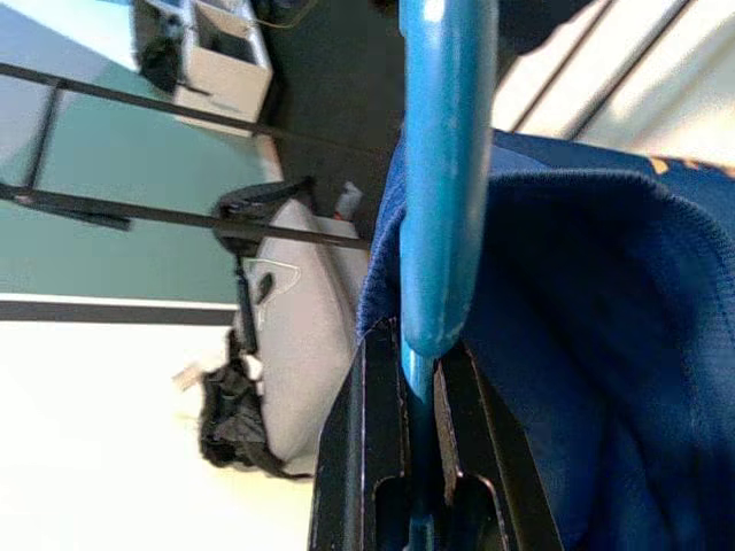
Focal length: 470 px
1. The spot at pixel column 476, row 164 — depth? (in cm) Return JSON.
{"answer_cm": 6.3}
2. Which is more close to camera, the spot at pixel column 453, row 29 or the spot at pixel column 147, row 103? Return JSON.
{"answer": "spot at pixel column 453, row 29"}
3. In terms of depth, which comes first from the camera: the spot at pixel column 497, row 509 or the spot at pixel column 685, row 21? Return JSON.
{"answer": "spot at pixel column 497, row 509"}
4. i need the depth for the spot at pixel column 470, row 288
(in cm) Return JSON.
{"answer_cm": 6.9}
